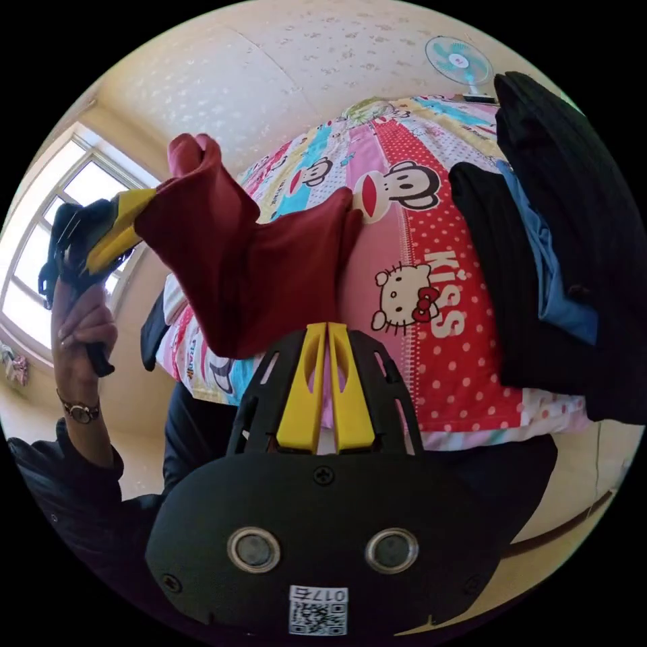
[INFO] lens-to-point at (372,435) distance: 2.4 inches
[INFO] lens-to-point at (430,266) distance: 6.4 inches
[INFO] lens-to-point at (417,379) distance: 5.4 inches
[INFO] lens-to-point at (409,224) distance: 7.8 inches
[INFO] lens-to-point at (183,348) distance: 14.7 inches
[INFO] lens-to-point at (278,201) distance: 17.2 inches
